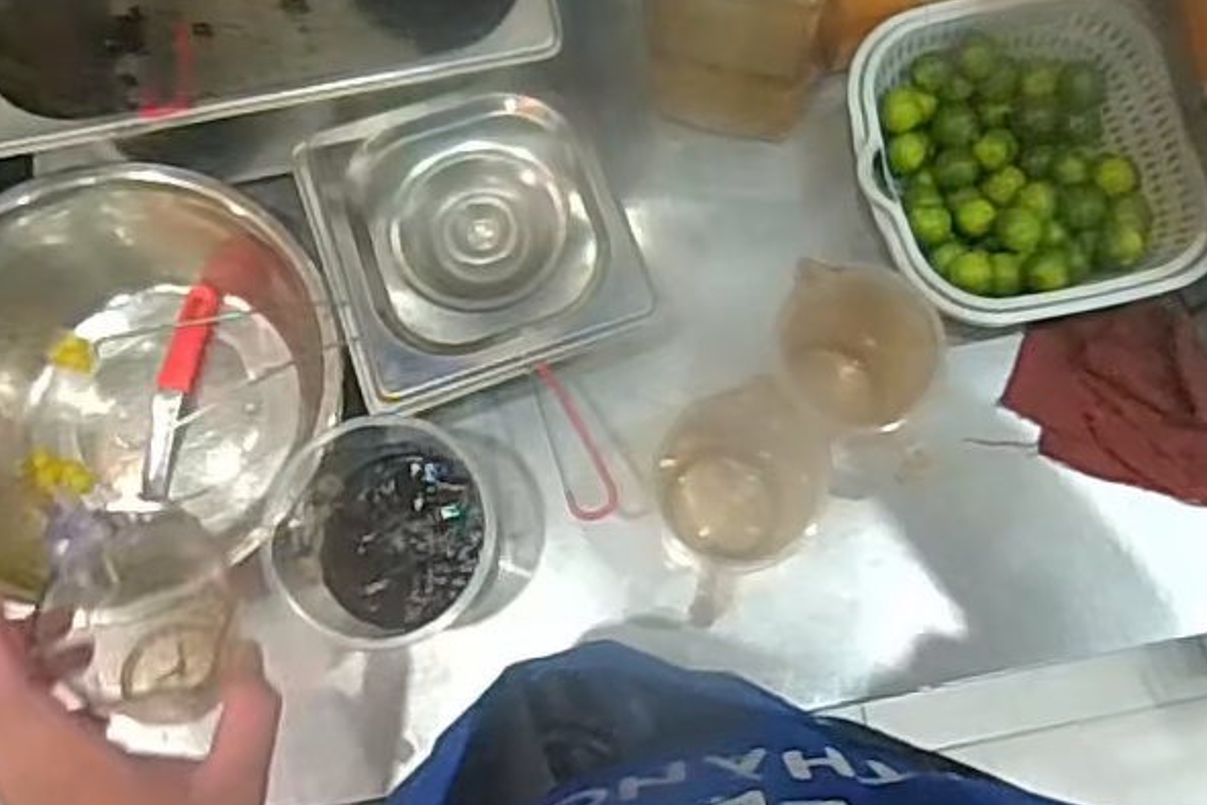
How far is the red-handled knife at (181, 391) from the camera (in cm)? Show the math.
Opposite edges: (205, 279), (143, 500)
Actual size across the view: about 14.2 cm
Size in the image = sqrt((205 - 143)^2 + (500 - 279)^2) = 230 px
Focal length: about 1140 px
Distance = focal length * actual size / size in the image = 1140 * 14.2 / 230 = 70.4 cm
